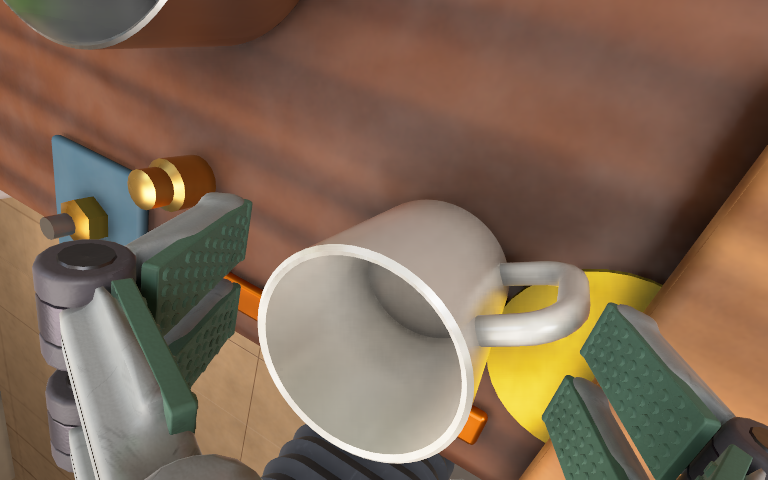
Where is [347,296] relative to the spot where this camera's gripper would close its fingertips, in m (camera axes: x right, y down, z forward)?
(-0.028, 0.006, 0.090)

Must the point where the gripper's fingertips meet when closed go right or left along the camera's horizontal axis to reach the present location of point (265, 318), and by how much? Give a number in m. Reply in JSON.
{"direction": "left", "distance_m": 0.056}

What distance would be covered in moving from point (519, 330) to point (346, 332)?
106 mm

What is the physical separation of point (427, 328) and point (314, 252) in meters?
0.118

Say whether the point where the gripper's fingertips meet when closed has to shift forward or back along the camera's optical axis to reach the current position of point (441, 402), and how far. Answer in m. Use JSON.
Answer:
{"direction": "forward", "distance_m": 0.039}

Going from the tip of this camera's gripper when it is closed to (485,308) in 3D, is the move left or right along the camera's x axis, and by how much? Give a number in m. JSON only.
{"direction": "right", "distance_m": 0.031}

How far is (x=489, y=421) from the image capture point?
0.804 feet

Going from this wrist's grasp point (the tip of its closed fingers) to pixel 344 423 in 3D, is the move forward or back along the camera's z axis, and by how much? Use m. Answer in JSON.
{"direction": "forward", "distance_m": 0.040}

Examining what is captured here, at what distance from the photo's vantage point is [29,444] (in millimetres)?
3160

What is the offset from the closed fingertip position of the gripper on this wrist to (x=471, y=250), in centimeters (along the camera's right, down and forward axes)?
(2.9, -2.1, 3.9)

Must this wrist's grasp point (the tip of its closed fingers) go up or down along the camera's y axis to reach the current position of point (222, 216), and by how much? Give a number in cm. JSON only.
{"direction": "up", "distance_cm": 3.2}

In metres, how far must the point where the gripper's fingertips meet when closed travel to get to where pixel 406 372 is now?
0.086

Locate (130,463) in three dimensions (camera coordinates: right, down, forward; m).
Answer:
(-0.032, 0.028, 0.051)

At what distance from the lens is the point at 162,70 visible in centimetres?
27.6

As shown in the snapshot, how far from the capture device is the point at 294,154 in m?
0.250

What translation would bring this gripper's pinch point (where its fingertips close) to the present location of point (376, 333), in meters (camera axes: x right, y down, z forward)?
(-0.013, 0.027, 0.095)

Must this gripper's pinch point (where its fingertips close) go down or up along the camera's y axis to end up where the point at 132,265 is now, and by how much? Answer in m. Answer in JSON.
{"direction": "up", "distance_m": 0.021}

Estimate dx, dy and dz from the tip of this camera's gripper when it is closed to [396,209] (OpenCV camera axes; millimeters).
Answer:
(-2, -40, 64)

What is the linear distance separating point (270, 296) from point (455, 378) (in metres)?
0.091

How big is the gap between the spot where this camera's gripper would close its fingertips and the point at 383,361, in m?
0.089
